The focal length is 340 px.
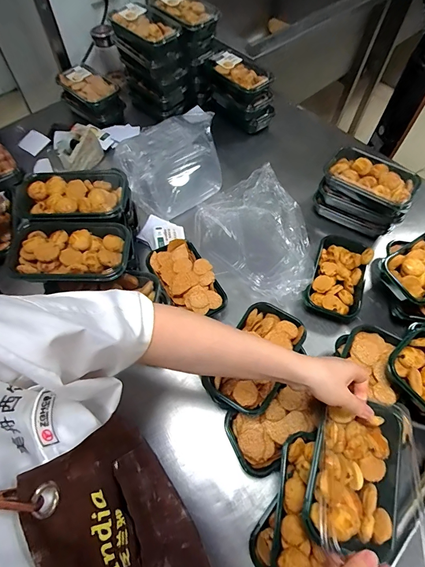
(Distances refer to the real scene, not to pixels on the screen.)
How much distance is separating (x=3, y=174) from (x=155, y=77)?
46.2 cm

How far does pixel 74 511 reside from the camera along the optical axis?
0.246 m

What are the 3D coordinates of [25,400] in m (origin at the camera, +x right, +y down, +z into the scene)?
(-0.144, 0.090, 0.259)

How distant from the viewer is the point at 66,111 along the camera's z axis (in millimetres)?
977

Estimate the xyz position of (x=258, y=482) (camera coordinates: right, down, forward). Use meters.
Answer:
(0.076, 0.325, 0.550)

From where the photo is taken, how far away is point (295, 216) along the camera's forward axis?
0.830 meters

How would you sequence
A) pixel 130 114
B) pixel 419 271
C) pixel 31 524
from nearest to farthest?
1. pixel 31 524
2. pixel 419 271
3. pixel 130 114

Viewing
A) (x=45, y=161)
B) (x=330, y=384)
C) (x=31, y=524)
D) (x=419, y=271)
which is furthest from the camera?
(x=45, y=161)

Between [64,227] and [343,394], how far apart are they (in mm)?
510

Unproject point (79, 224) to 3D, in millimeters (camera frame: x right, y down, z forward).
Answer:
(-231, -103, 589)

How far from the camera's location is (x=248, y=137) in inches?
39.03

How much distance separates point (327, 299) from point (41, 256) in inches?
21.36

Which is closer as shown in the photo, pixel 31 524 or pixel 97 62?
pixel 31 524

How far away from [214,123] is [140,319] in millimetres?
797

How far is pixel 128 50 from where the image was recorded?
870 mm

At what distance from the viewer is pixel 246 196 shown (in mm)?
847

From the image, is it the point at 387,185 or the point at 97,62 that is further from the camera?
the point at 97,62

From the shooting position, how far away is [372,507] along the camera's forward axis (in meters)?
0.434

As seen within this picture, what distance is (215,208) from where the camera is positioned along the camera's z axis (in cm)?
84.5

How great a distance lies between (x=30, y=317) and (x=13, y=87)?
7.332ft

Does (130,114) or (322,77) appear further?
(130,114)

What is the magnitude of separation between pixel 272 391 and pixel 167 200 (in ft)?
1.638

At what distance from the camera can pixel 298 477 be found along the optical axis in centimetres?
50.0
